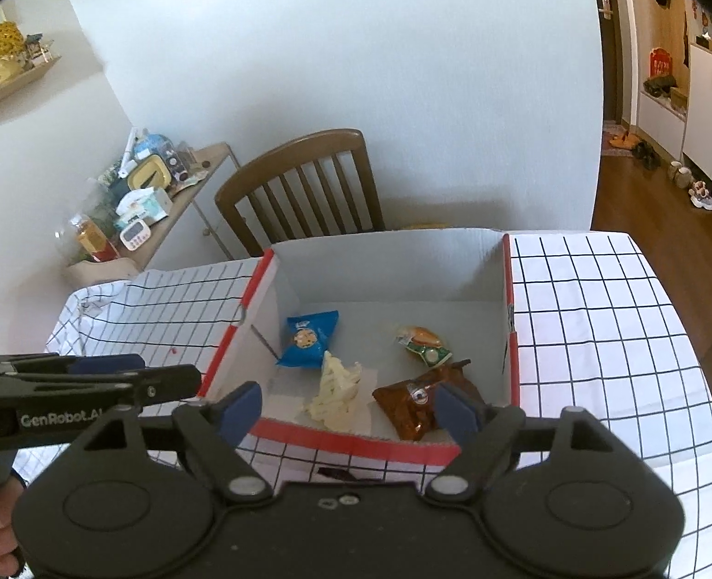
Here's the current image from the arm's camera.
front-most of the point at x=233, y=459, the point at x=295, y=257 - The point at x=233, y=459.
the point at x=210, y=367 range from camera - 31 centimeters.
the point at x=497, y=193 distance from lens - 113 centimeters.
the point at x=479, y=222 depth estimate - 124 centimeters.
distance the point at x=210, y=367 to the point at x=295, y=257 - 17 centimeters.
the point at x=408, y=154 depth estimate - 107 centimeters.
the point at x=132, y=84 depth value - 88 centimeters.
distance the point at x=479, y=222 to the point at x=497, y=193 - 14 centimeters.
